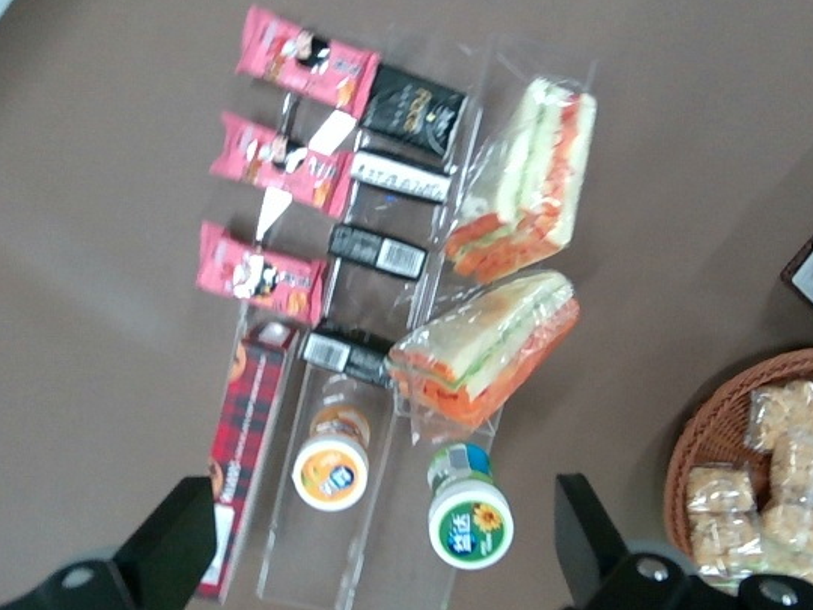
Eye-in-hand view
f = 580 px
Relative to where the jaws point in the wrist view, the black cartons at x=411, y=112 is 14.4 centimetres up.
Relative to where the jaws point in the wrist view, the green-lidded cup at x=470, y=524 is 13.1 centimetres down.
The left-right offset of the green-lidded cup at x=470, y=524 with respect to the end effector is 3.7 centimetres right.
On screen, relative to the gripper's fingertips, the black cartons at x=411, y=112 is higher.
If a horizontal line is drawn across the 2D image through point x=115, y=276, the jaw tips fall below it.
